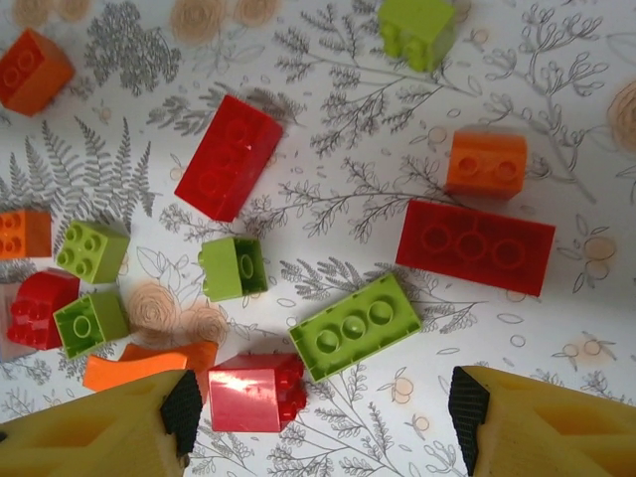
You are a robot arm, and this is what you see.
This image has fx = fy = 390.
**How long does the light green lego at pixel x=376, y=317 measure from end to end?**
approx. 6.4 cm

**In the real world, how wide is the light green lego at pixel x=376, y=317?**
approx. 3.1 cm

**In this image, which is closer: the light green brick at pixel x=231, y=260 or the orange brick at pixel x=487, y=166?**
the orange brick

